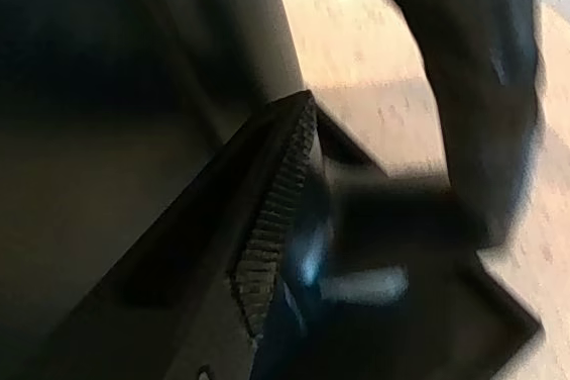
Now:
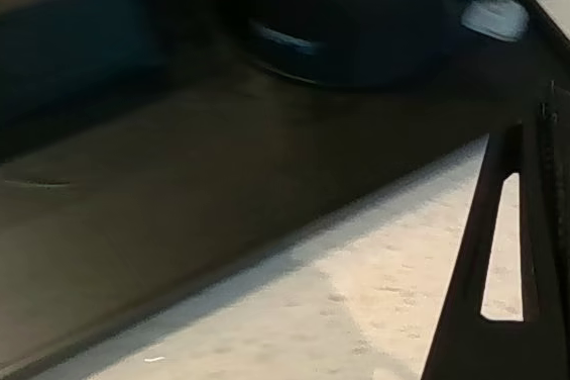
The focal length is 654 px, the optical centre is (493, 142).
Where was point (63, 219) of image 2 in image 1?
out of view
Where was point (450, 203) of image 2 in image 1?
out of view
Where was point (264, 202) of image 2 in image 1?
out of view
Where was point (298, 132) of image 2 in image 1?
out of view
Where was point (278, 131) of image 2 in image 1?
out of view
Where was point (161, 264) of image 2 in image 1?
out of view
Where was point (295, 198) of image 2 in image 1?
out of view
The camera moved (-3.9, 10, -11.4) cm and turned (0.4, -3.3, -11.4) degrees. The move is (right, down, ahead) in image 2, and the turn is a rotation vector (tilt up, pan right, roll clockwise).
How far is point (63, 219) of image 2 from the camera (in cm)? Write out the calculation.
Match in image 1: out of view, so can't triangulate
Depth ≈ 25.4 cm
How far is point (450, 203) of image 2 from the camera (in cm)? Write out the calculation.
Match in image 1: out of view, so can't triangulate
Depth ≈ 30.1 cm
